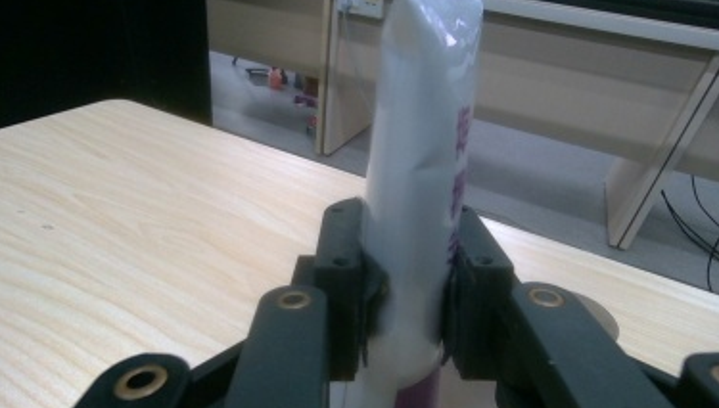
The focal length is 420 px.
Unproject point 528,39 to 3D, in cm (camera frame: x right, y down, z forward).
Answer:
(50.7, -49.6, 125.1)

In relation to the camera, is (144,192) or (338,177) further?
(338,177)

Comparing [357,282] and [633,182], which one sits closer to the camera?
[357,282]

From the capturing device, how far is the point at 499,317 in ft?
0.246

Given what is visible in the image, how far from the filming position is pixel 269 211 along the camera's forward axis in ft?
1.119

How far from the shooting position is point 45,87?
3.554 ft

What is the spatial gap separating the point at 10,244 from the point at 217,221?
0.441 ft

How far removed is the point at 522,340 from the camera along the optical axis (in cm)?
6.5

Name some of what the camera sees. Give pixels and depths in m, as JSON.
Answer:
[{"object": "upright white tube", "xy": [422, 167], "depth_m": 0.073}]

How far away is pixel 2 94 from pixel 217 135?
92.8 cm

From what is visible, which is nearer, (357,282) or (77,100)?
(357,282)

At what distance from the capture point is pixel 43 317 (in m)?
0.234

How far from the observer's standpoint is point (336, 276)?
75 mm

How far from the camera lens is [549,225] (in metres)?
1.532

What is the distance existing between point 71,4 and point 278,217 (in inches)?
44.83

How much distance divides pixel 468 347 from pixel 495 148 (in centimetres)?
209.7

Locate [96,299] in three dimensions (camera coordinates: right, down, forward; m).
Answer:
(-0.158, 0.057, 0.248)

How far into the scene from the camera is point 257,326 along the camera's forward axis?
0.063 meters
